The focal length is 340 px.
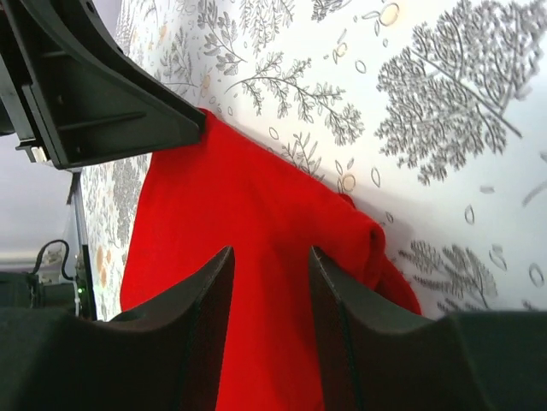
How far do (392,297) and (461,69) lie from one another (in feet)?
0.277

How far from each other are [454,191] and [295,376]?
0.331 ft

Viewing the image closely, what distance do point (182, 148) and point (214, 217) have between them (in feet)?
0.233

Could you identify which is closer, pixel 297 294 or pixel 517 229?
pixel 517 229

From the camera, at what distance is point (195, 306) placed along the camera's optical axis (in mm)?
81

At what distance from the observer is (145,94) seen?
19.9cm

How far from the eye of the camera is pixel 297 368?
147 millimetres

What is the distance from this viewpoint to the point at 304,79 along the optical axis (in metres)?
0.177

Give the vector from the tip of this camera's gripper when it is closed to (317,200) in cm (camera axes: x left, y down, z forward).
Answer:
(-2.1, -2.3, 0.0)

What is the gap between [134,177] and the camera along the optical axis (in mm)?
398

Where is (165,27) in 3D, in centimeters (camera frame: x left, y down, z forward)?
(11.3, -19.0, 34.8)

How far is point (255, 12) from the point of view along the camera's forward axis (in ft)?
0.715

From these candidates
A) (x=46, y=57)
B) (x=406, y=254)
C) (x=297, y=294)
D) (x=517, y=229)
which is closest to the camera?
(x=517, y=229)

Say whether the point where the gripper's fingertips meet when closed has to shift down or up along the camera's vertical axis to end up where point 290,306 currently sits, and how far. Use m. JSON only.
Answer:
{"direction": "down", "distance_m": 0.026}

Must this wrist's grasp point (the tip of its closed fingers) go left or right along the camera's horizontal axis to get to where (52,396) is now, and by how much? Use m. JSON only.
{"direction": "left", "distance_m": 0.021}

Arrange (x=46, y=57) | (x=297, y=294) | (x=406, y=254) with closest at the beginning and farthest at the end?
(x=406, y=254) → (x=297, y=294) → (x=46, y=57)

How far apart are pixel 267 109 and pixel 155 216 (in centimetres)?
13.4

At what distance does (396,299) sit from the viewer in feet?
0.406

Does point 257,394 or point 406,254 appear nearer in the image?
point 406,254

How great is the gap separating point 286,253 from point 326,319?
0.215ft

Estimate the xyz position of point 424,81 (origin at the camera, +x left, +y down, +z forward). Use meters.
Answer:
(-0.057, -0.048, 0.126)

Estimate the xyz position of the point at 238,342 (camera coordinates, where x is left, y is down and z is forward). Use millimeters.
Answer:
(19, 69, 174)

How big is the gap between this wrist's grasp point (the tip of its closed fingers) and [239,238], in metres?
0.043

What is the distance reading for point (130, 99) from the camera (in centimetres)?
20.0

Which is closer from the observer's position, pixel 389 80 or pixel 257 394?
pixel 389 80

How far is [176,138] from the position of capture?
21.6cm

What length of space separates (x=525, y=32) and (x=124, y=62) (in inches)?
7.85
